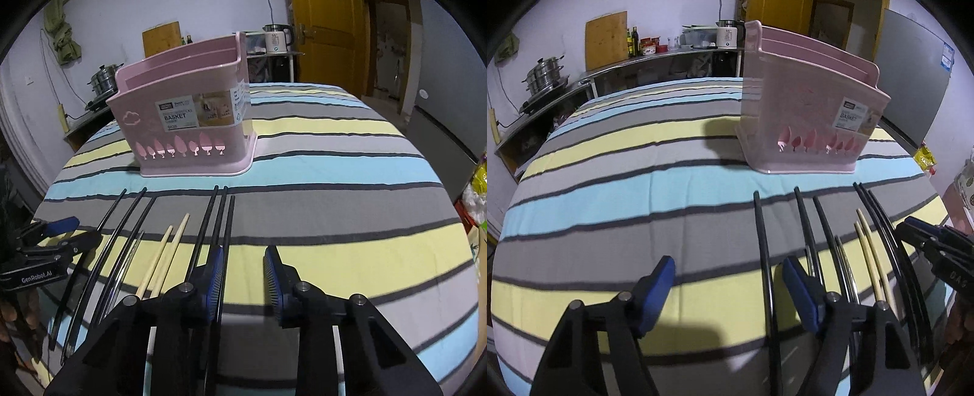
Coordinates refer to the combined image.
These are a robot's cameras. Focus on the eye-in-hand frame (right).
**What's the depth of the surface at (659, 307) in this frame? Reply in plain English.**
Looks like 82 millimetres.

**how far apart the pink chopstick basket located at (806, 100) and the striped tablecloth located at (624, 195)
Reply in plain English.**
I'd say 173 millimetres.

**depth from camera for the pink chopstick basket located at (806, 100)
Reply in plain English.**
Approximately 121 millimetres.

**How far off is the striped tablecloth located at (624, 195) from whoever took this picture? Reply in plain English.**
I'd estimate 147 millimetres.

**Straight-line distance, the surface at (824, 151) to the surface at (842, 116)? Reply in plain English.**
Roughly 44 millimetres.

**How far into the scene is the surface at (722, 85), counting from the camera? Reply in plain English.**
I'd estimate 367 millimetres.

**Which has the lower depth value, the surface at (701, 128) or the surface at (707, 99)? Reply in plain English.**
Going with the surface at (701, 128).

